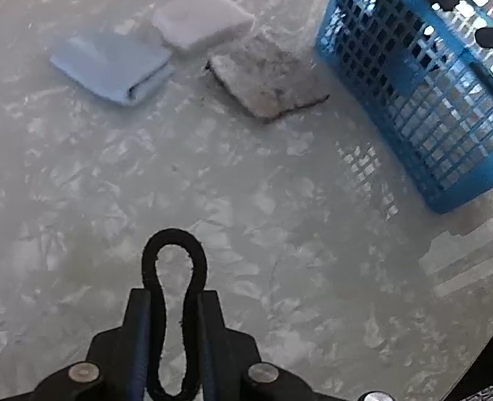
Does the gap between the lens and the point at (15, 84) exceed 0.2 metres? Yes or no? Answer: yes
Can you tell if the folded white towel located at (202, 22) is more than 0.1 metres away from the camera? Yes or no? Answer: yes
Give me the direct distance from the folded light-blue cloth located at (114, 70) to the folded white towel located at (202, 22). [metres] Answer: Roughly 0.100 metres in a straight line.
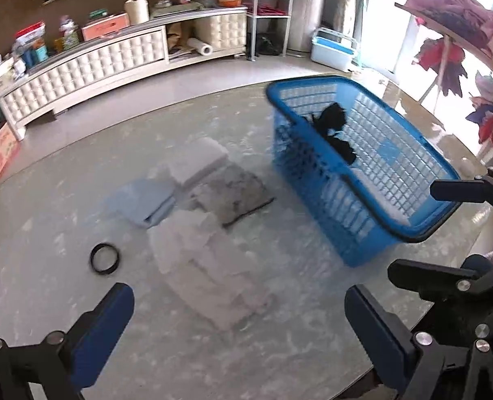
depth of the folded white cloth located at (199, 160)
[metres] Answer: About 0.377 metres from the camera.
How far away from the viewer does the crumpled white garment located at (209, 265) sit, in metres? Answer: Roughly 0.295 metres.
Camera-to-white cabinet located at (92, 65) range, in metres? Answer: Maybe 1.096 metres.
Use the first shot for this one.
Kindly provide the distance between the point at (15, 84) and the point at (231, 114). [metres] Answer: Somewhere around 0.171 metres.
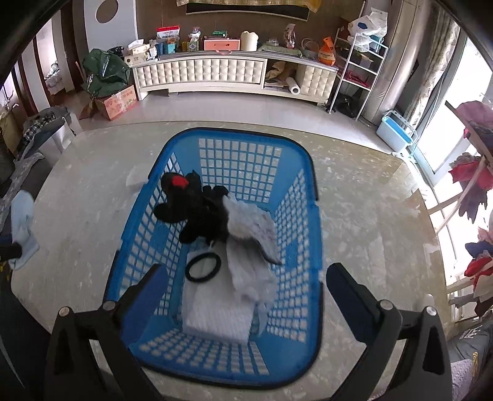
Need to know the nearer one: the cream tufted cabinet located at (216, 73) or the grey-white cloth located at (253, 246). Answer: Should be the grey-white cloth.
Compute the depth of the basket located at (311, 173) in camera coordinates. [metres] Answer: It's about 0.199 metres away.
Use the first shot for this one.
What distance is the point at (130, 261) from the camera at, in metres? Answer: The camera is 0.208 metres from the point at (130, 261).
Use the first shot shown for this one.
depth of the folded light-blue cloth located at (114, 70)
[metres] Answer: The camera is 0.266 metres from the folded light-blue cloth located at (114, 70).
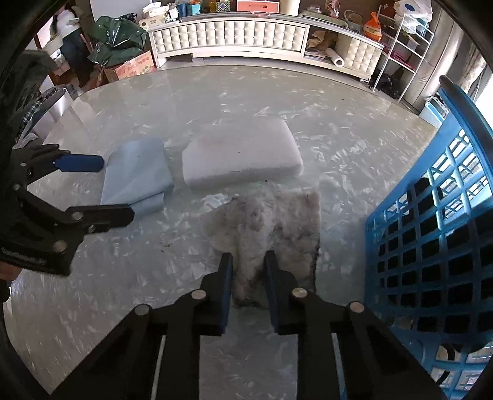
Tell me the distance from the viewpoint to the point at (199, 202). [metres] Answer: Roughly 0.145 metres from the viewpoint.
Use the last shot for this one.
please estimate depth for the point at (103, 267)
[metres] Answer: Depth: 0.120 metres.
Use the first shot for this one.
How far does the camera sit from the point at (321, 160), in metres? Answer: Somewhere near 0.295 metres.
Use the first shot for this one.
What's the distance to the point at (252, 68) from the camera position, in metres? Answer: That's 0.310 metres.
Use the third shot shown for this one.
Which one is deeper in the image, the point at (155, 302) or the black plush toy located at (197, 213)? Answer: The black plush toy located at (197, 213), it's more distant.
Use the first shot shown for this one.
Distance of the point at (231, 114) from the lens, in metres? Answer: Roughly 0.287 metres from the viewpoint.
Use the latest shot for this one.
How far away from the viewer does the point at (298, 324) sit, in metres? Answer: Estimated at 0.064 metres.
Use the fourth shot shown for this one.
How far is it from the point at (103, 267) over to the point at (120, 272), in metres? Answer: ~0.020 metres
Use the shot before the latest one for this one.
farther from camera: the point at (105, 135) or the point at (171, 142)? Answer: the point at (105, 135)
